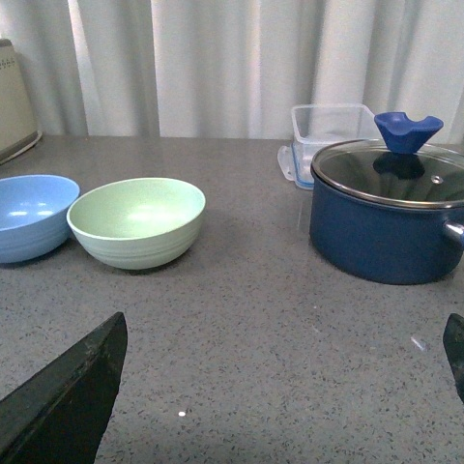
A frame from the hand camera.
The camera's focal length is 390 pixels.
Q1. To reach the blue bowl at (x=9, y=219), does the green bowl at (x=131, y=222) need to go left or right, judging by the image? Return JSON.
A1. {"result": "left"}

Q2. Fingers open to 0.06 metres. Is the green bowl at (x=131, y=222) narrow enough for them? Return JSON.
A2. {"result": false}

